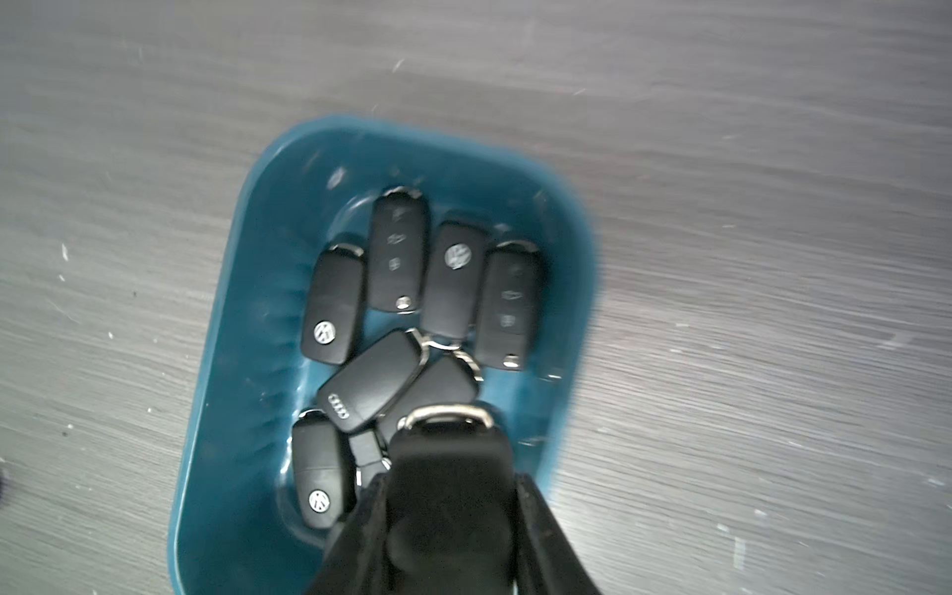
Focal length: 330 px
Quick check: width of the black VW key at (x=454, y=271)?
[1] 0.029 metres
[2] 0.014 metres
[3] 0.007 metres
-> 1
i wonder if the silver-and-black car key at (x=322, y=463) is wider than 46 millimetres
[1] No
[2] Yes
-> 1
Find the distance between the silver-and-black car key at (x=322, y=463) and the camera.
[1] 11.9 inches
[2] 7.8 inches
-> 2
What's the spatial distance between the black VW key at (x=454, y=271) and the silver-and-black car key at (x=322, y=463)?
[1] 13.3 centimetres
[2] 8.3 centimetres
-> 1
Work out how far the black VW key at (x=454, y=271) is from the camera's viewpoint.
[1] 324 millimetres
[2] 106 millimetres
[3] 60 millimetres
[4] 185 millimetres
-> 4
